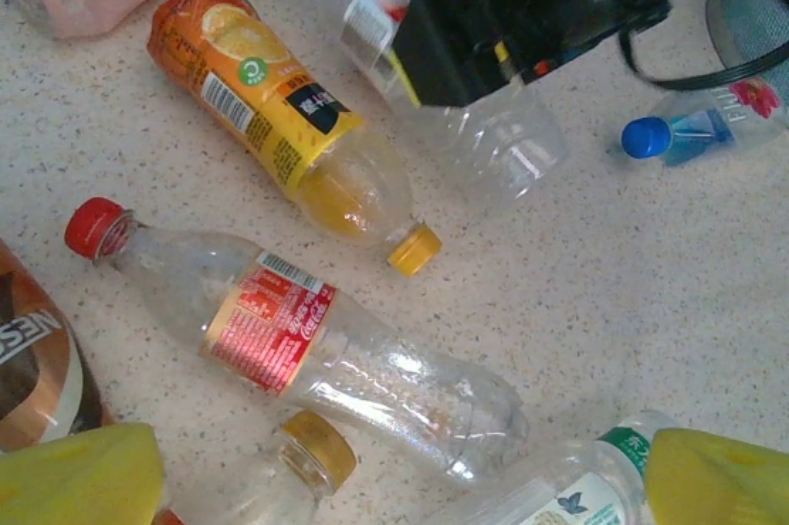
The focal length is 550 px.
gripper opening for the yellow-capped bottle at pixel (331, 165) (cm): 5.4
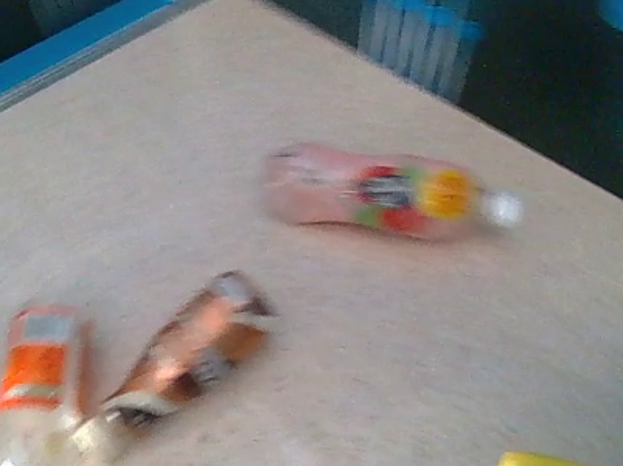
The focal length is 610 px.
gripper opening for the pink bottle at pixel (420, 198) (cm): 6.3
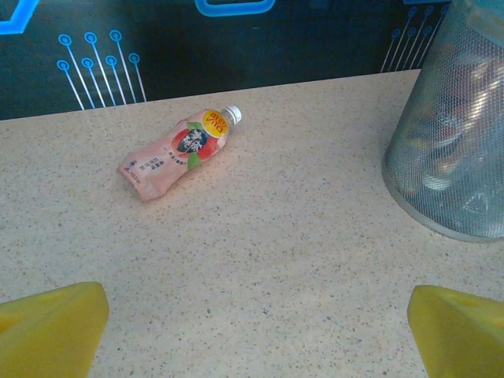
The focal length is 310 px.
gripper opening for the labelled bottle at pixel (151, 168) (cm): 6.3
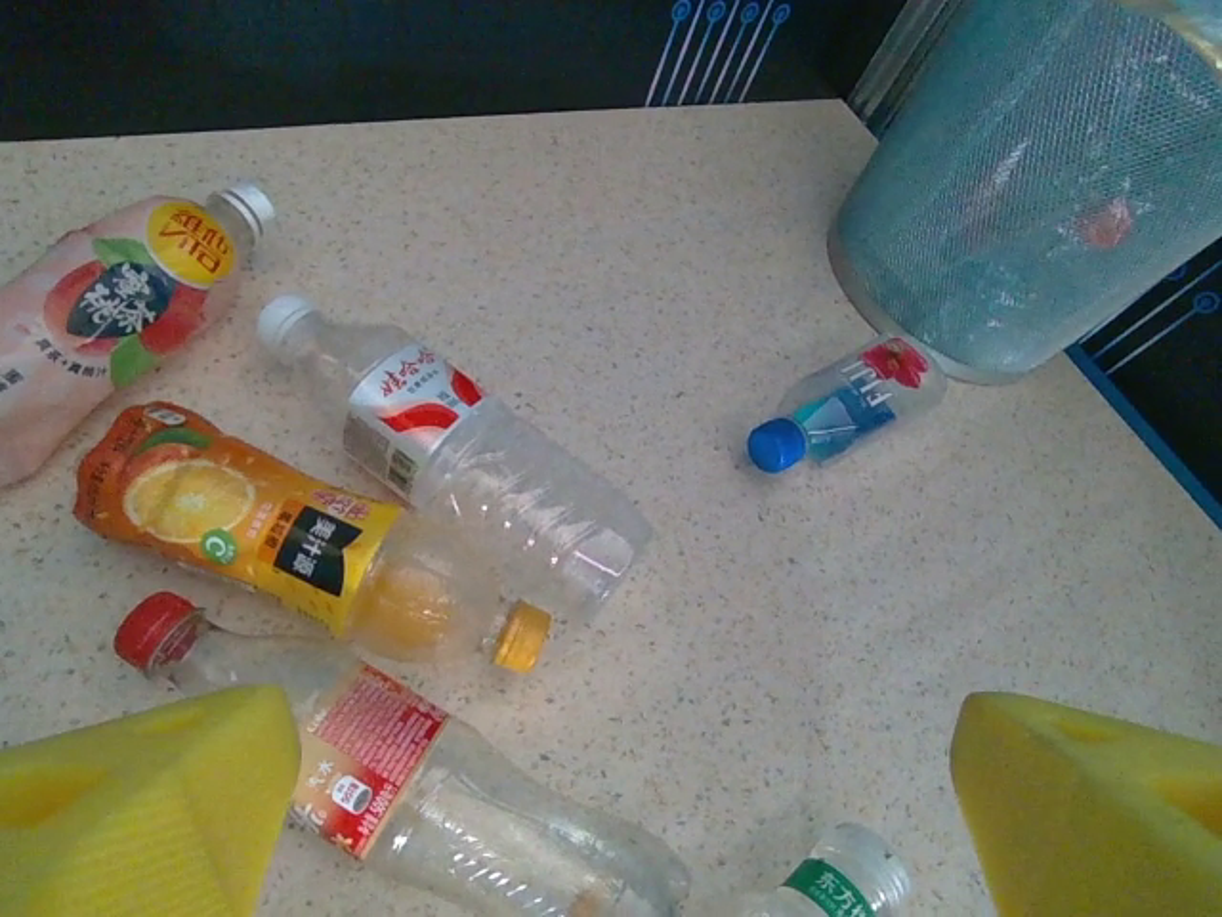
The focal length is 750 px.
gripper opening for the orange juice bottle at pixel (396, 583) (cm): 5.2
